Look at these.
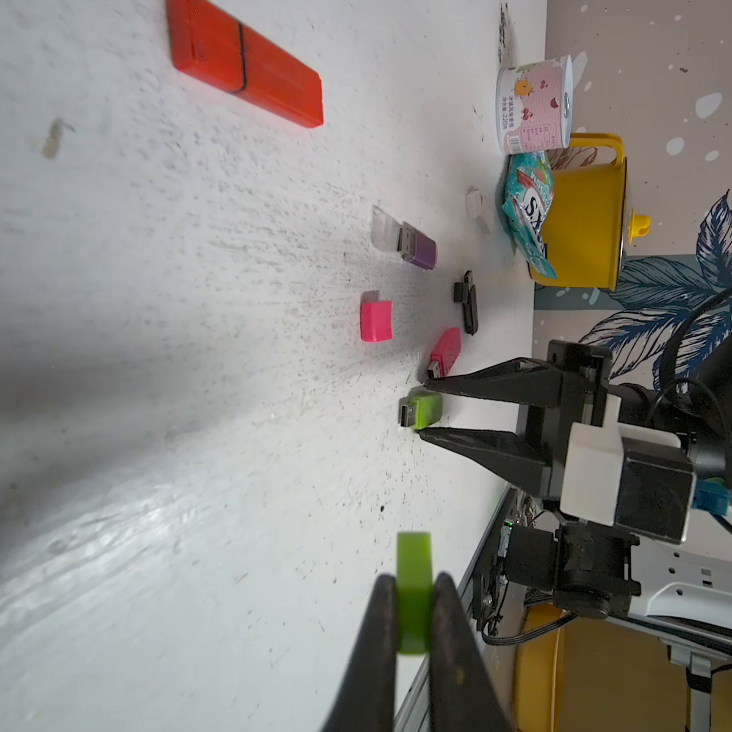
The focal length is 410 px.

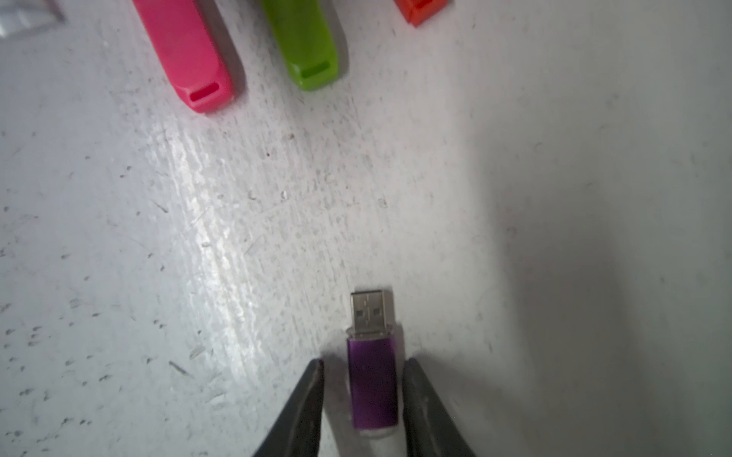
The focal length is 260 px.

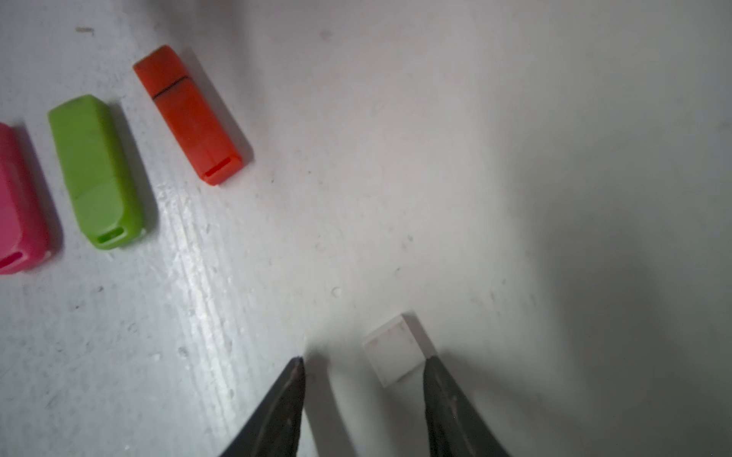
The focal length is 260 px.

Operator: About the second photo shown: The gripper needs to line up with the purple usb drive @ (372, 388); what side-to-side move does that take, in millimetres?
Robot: right by 3
